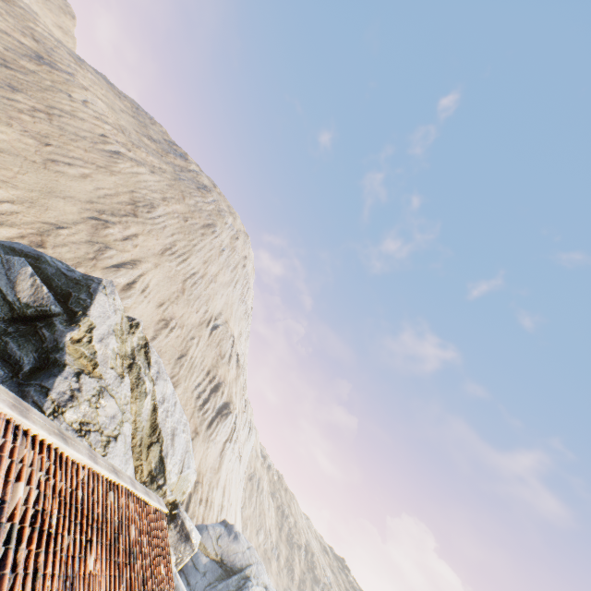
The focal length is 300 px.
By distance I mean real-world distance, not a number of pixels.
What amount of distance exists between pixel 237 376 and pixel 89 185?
37.7m

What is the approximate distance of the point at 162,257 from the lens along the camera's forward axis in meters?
43.3

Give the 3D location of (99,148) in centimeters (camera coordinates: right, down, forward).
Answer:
(-2665, -2000, 4012)

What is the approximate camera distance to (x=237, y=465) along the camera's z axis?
4969 cm

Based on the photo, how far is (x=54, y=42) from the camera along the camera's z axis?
1825 inches

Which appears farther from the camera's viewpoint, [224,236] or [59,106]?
[224,236]

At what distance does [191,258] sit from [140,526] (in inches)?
1892

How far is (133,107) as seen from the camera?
225 ft

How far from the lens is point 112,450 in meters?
11.7

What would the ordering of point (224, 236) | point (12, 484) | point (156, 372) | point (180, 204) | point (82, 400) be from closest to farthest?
point (12, 484) < point (82, 400) < point (156, 372) < point (180, 204) < point (224, 236)

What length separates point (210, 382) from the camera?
1732 inches

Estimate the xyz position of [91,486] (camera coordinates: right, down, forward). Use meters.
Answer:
(-3.57, 3.35, 5.19)

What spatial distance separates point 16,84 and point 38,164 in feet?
37.2

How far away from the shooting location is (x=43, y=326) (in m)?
12.5

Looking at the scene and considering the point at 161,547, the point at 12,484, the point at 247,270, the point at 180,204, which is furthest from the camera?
the point at 247,270

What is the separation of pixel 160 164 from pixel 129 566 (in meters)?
62.3

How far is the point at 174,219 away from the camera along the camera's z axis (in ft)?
163

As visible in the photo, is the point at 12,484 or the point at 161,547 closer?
the point at 12,484

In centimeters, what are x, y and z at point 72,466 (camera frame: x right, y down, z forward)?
(-364, 280, 482)

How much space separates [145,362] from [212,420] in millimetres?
27936

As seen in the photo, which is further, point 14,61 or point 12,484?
point 14,61

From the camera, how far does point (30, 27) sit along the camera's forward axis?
141 feet

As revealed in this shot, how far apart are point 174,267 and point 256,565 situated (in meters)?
38.2
